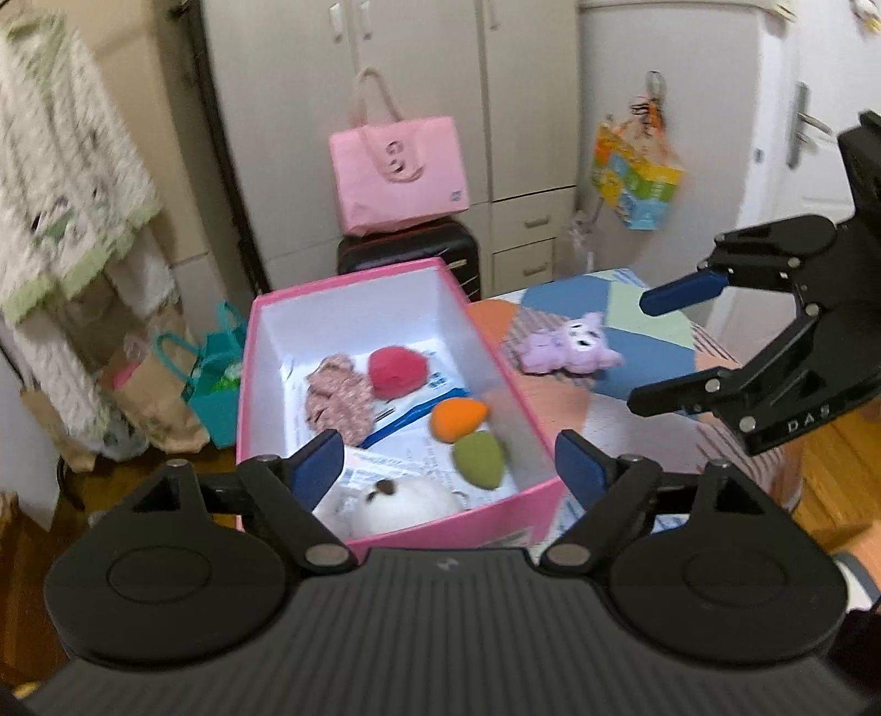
If you sort the purple-and-white fluffy toy and the red pompom by negative x ascending, which is at index 0, the purple-and-white fluffy toy or the red pompom? the purple-and-white fluffy toy
Scanning the picture left to right like English text, which would you reach first, the red pompom or the purple-and-white fluffy toy? the red pompom
